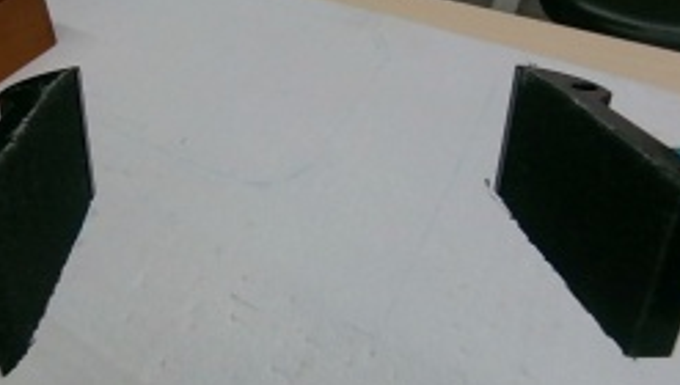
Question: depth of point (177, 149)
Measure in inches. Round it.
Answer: 13

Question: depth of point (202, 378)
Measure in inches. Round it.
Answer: 10

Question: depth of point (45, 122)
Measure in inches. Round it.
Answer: 3

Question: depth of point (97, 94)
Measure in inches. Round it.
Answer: 14

